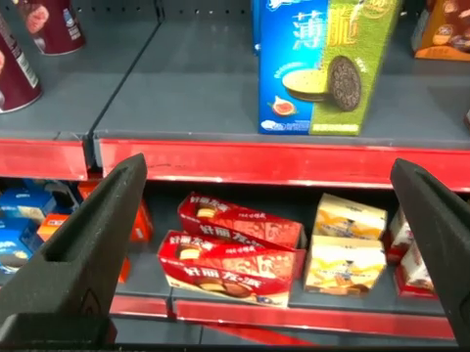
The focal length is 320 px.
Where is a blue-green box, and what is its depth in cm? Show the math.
Position in the image: (322, 64)
Edge pixels: (258, 67), (380, 67)
Size in pixels = 380 − 258 = 122 px
Physical size ≈ 9.8 cm
Distance = focal length × physical size / size in pixels = 320 × 9.8 / 122 = 25.7 cm
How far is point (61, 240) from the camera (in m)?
0.081
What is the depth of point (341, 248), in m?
0.533
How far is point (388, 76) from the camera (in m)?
0.381
